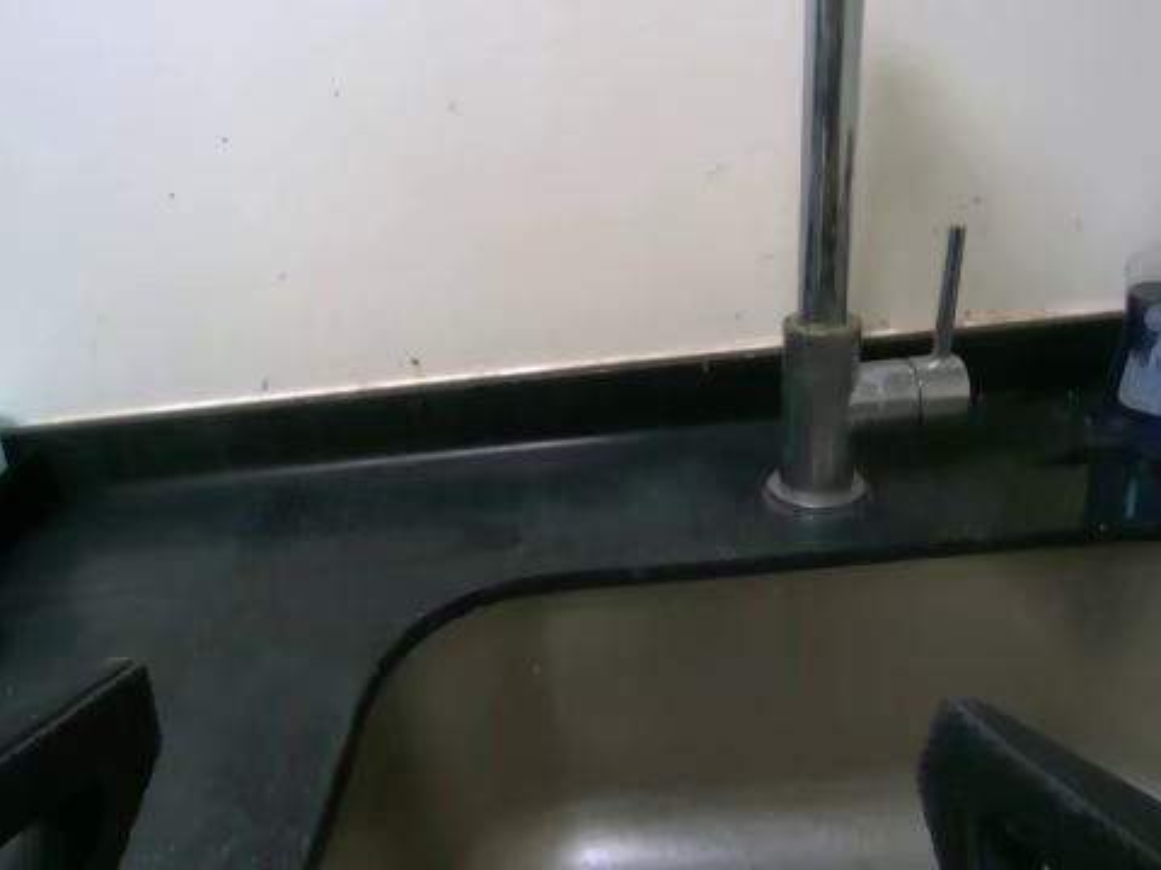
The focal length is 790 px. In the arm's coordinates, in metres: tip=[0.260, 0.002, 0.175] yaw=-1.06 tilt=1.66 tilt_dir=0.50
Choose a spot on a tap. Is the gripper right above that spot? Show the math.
Tap: pixel (818, 267)
Going straight down, the gripper lands: below the image
Offset right in the image ≈ 0.100 m
Offset up in the image ≈ 0.290 m
Image right, in the arm's axes = (cos(yaw), sin(yaw)) = (cos(-1.06), sin(-1.06)) = (0.489, -0.872)
Image up, in the arm's axes = (-sin(yaw), cos(yaw)) = (0.872, 0.489)
Move = offset right × image right + offset up × image up = 0.100 × (0.489, -0.872) + 0.290 × (0.872, 0.489) = (0.302, 0.055) m
Target = tip + move = (0.260, 0.002) + (0.302, 0.055) = (0.562, 0.057) m
Distance to move = √(0.302² + 0.055²) = 0.307 m
Lined up (within 0.02 m)? 0.307 ≥ 0.02, so no
